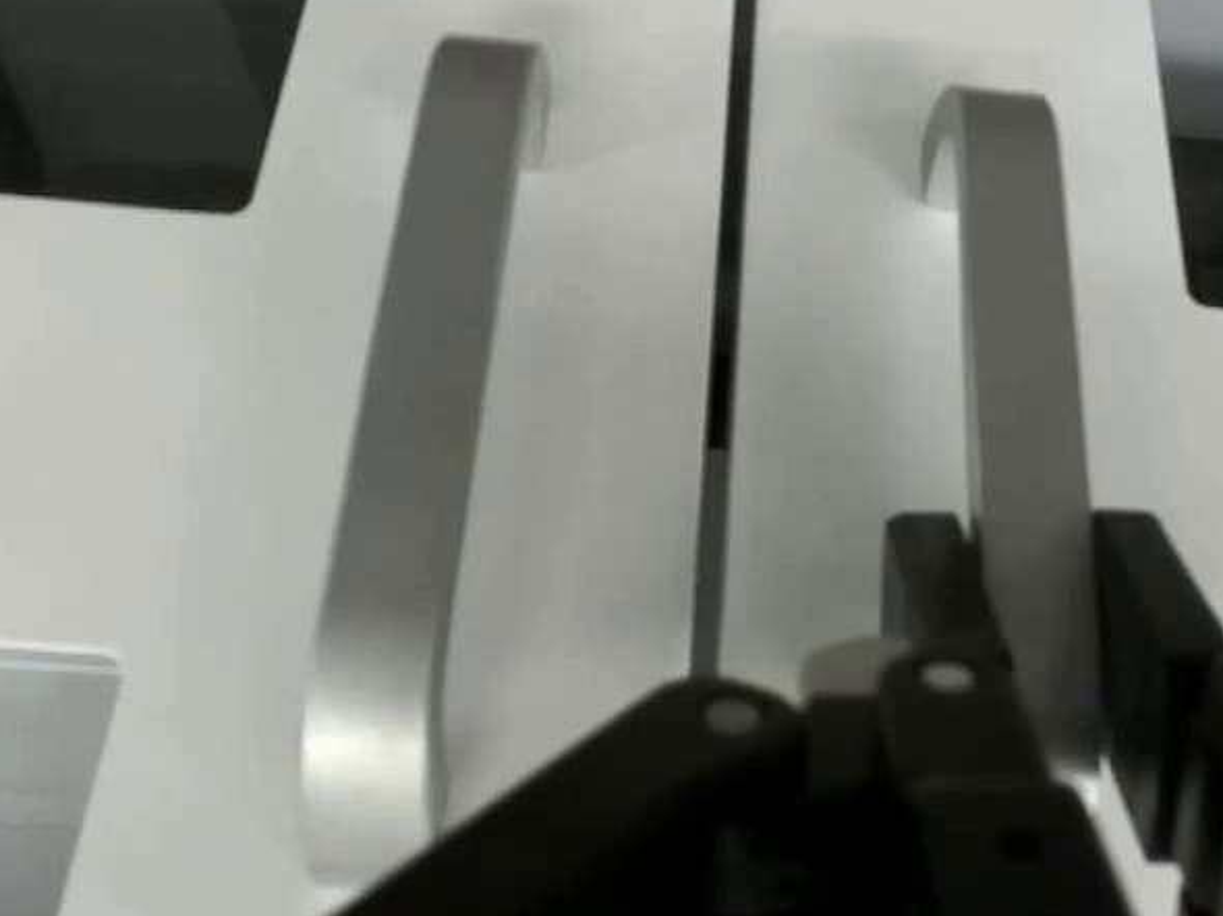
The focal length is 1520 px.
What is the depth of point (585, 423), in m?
0.194
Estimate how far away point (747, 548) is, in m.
0.190
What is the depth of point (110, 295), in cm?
19.6
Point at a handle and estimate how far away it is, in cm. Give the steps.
Pixel: (374, 687)
Endpoints: (350, 450), (473, 469)
Apparent span = √((473 - 350)² + (469 - 450)²) = 124 px
Actual span ≈ 1.3 cm
Depth = focal length × actual span / apparent span = 1520 × 1.3 / 124 = 15.9 cm
